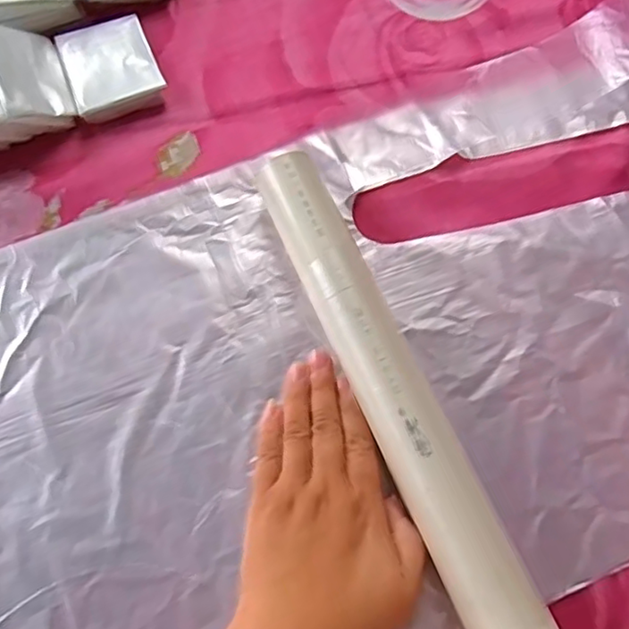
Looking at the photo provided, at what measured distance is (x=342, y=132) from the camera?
421mm

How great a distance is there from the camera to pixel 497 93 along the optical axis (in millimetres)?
399

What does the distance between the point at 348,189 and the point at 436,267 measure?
7.5 cm

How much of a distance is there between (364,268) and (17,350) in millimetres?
215

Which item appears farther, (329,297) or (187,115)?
(187,115)

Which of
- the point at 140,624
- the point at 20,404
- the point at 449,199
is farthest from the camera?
the point at 449,199

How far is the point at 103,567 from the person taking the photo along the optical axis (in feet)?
1.10

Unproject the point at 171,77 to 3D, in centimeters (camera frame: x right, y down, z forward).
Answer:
(-10.3, -17.2, 43.4)

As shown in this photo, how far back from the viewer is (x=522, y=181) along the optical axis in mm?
413

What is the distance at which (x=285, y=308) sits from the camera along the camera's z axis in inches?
15.02

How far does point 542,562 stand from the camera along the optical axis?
33.7cm

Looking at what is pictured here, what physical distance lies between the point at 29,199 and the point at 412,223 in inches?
10.00

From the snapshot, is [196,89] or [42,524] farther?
[196,89]

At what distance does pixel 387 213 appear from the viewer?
15.84 inches

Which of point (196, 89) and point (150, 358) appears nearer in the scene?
point (150, 358)

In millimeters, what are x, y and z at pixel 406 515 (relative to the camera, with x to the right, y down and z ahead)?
(47, 103, 332)

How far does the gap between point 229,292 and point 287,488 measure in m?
0.12

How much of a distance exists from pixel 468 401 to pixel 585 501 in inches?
3.04

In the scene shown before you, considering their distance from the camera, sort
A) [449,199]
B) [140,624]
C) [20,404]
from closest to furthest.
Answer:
[140,624], [20,404], [449,199]

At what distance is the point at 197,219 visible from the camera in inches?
15.63

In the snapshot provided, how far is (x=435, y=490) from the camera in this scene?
321mm

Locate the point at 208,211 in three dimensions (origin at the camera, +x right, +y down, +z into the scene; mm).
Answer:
(-70, -68, 400)

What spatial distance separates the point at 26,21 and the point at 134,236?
0.615 feet
